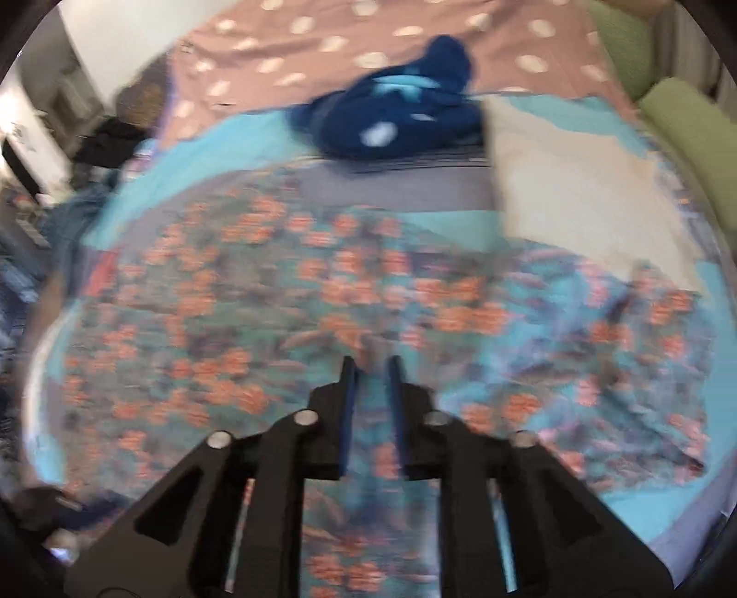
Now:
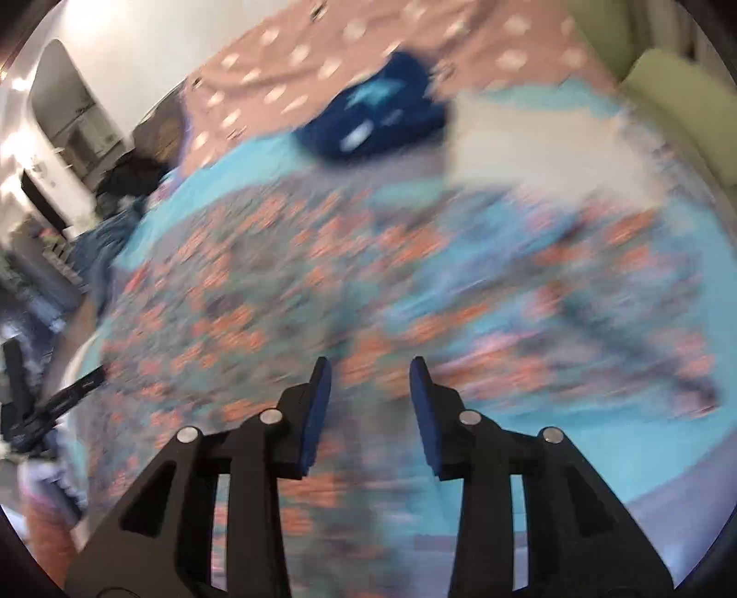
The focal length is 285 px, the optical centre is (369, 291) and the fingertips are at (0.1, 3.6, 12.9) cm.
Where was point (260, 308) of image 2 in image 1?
[257, 359]
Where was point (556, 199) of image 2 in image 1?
[608, 263]
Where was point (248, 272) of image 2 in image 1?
[239, 303]
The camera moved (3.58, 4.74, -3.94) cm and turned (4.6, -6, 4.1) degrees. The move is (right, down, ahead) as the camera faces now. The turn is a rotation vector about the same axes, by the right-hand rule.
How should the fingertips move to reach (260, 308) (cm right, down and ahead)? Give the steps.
In image 1: (257, 359)
Lens distortion: small
Without the rotation = (257, 359) rotated by (-4.6, 6, -4.1) degrees = (294, 388)
Parallax in y = 388 - 308 = 80 px
Pixels from centre = 388 - 291 = 97 px
Depth = (focal length * move down - pixels from centre * move ahead) / parallax = (285 * 4.74 - 97 * (-3.94)) / 80 = (1350.9 - (-382.18)) / 80 = 1733.08 / 80 = 21.7 cm
Right of the camera ≈ -8.7 cm
Down from the camera ≈ 1.4 cm
Offset = (right, down, depth) - fingertips = (-8.7, 1.4, 21.7) - (0.1, 3.6, 12.9) = (-8.8, -2.2, 8.8) cm
If I closed now, would that point be between the fingertips? no
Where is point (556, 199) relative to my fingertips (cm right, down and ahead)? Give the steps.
In image 1: (608, 263)
Lens distortion: too large to triangulate
Depth ≈ 16.7 cm
Right of the camera ≈ 13.7 cm
Down from the camera ≈ -6.7 cm
Offset = (right, down, depth) - fingertips = (13.7, -6.7, 16.7) - (0.1, 3.6, 12.9) = (13.6, -10.3, 3.8) cm
If I closed now, would that point be between the fingertips? no
